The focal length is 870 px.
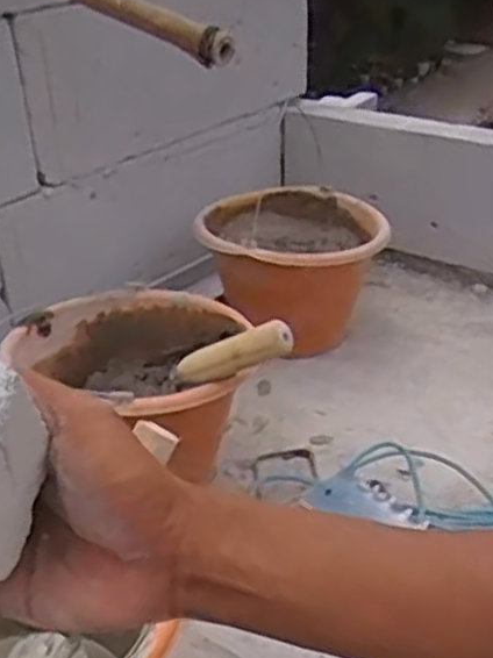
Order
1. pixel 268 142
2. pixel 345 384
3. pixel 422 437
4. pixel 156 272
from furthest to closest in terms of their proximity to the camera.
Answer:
1. pixel 268 142
2. pixel 156 272
3. pixel 345 384
4. pixel 422 437

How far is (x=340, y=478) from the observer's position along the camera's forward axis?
833 mm

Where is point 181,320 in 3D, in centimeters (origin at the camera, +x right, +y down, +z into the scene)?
(-7.2, -0.9, 98.2)

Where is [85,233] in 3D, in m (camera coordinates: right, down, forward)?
(-0.211, -0.125, 1.169)

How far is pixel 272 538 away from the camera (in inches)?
12.94

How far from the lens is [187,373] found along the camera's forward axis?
2.744 feet

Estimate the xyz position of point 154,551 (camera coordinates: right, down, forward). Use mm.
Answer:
(-35, 85, 327)

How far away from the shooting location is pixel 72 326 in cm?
97.7

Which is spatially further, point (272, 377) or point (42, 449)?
point (272, 377)

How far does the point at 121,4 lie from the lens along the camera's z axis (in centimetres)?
83.7

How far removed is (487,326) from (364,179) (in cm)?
33.8

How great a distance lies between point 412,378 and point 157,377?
14.07 inches

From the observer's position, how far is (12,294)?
3.536 ft

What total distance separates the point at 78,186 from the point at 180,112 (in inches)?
8.19

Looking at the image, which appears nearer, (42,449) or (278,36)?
(42,449)

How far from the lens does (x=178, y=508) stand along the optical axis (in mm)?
332

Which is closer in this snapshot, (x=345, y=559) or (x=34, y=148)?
(x=345, y=559)

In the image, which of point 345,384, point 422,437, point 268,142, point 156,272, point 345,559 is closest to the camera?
point 345,559

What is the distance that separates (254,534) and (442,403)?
779mm

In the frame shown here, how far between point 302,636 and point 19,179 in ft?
2.773

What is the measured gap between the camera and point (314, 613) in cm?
32.8

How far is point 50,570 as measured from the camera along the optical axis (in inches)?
13.51

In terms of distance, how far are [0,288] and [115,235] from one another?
214 millimetres
